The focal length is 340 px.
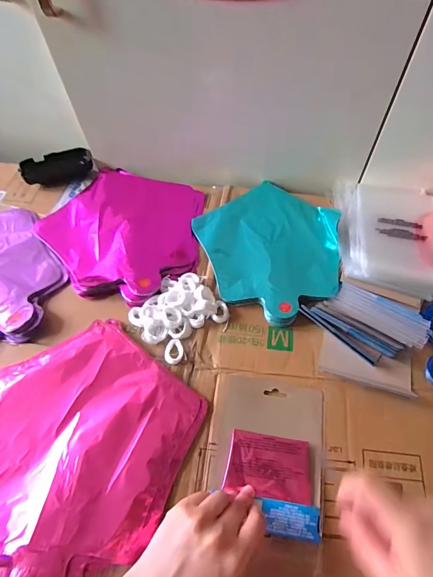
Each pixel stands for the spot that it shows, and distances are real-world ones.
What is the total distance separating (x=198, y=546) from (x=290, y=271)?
0.339 metres

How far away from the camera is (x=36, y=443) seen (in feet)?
1.249

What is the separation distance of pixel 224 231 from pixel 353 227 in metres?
0.196

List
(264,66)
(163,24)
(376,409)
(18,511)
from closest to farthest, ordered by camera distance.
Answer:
1. (18,511)
2. (376,409)
3. (163,24)
4. (264,66)

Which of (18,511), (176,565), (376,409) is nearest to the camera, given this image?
(176,565)

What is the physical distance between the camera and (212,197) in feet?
1.958

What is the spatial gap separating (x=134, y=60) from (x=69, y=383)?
46.7 cm

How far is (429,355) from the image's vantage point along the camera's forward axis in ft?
1.344

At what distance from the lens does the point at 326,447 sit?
0.369 metres

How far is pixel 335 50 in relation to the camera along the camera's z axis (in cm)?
59.9

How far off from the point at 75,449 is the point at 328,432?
0.276 metres

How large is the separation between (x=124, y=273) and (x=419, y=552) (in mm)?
426

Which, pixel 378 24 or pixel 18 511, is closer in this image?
pixel 18 511

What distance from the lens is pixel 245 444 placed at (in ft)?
1.200

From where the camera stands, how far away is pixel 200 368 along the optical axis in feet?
1.390

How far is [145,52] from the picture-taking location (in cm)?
53.8

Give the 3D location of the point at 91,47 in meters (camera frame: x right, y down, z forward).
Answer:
(-0.163, -0.320, 0.485)

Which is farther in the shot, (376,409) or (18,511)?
(376,409)

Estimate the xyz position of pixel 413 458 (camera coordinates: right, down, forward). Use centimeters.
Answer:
(22.2, 19.2, 35.8)

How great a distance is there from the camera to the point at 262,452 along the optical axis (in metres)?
0.361

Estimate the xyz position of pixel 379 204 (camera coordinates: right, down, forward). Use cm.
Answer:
(30.2, -15.3, 61.2)

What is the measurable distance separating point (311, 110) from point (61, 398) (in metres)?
0.634

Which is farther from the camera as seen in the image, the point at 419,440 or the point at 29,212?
the point at 29,212
